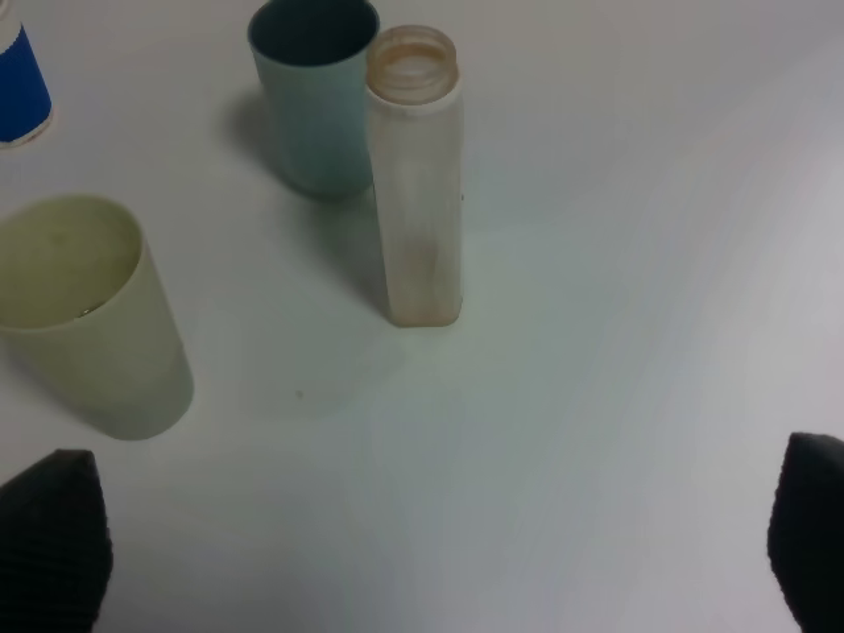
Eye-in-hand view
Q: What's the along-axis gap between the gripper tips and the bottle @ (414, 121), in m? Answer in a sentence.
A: The remaining forward travel before the fingers are even with the bottle @ (414, 121) is 0.216 m.
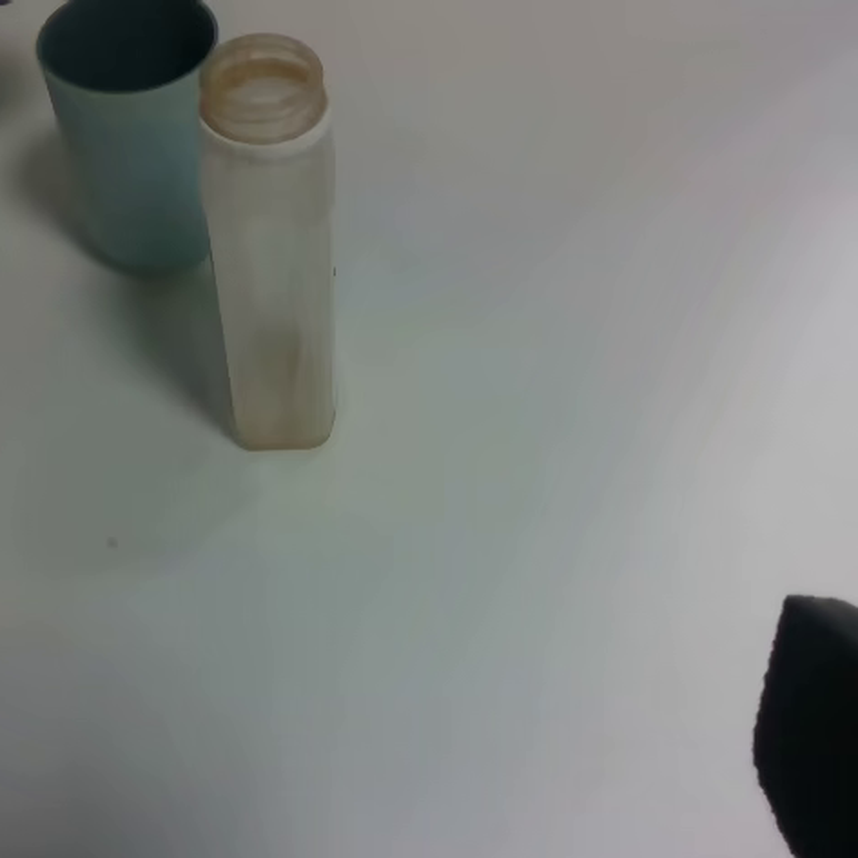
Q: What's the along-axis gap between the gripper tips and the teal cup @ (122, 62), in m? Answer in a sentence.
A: The remaining forward travel before the fingers are even with the teal cup @ (122, 62) is 0.380 m.
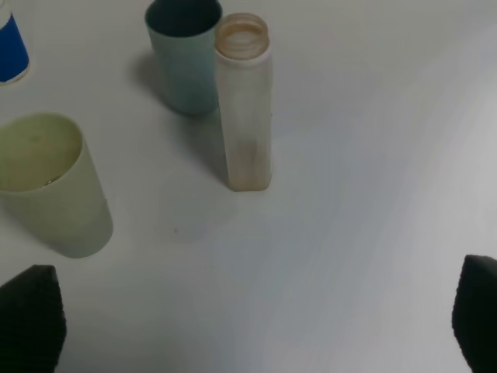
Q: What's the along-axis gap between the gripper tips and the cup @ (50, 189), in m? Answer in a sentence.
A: The remaining forward travel before the fingers are even with the cup @ (50, 189) is 0.172 m.
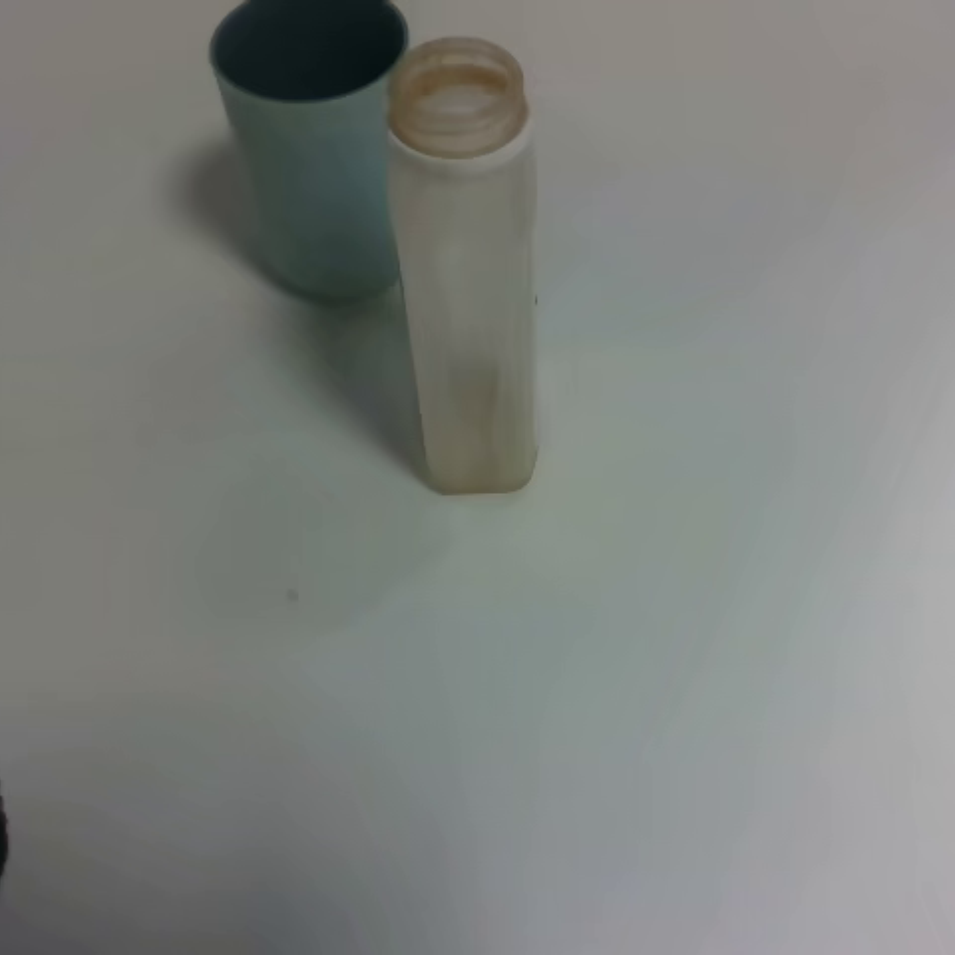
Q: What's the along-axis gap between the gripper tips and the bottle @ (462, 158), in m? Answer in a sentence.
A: The remaining forward travel before the fingers are even with the bottle @ (462, 158) is 0.215 m.
